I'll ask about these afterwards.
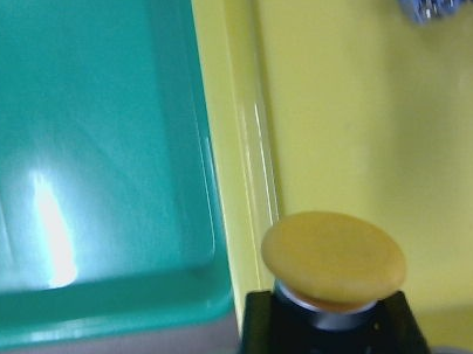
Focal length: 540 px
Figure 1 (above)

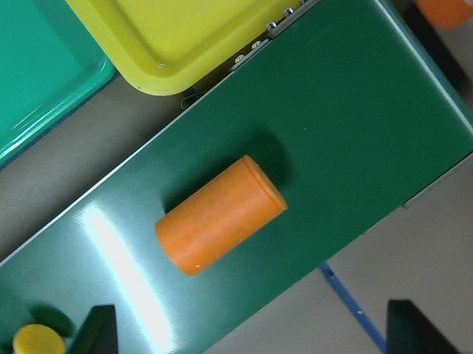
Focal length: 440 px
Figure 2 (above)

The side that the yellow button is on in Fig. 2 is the left.
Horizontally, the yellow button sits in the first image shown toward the right.
